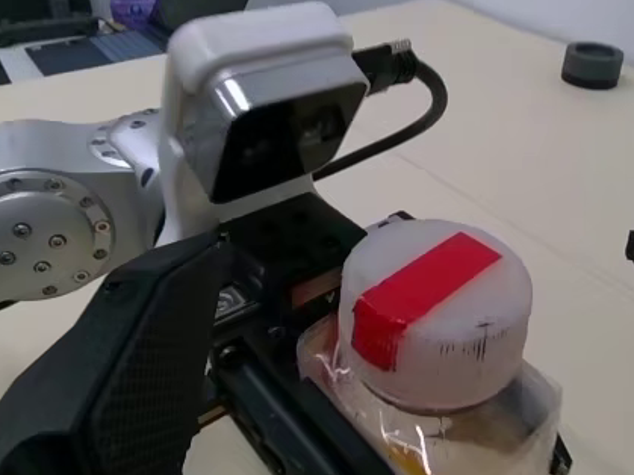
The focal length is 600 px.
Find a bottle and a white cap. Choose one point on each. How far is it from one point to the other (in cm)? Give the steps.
Bottle: pixel (418, 359), depth ≈ 10.8 cm
White cap: pixel (435, 295), depth ≈ 11.1 cm
Difference in the image plane ≈ 1.2 cm
Depth difference = 11.1 − 10.8 = 0.3 cm
Total distance = √(difference in the image plane² + depth difference²) = √(1.2² + 0.3²) = 1.2 cm
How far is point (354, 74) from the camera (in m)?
0.150
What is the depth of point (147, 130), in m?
0.223
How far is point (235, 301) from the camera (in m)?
0.166
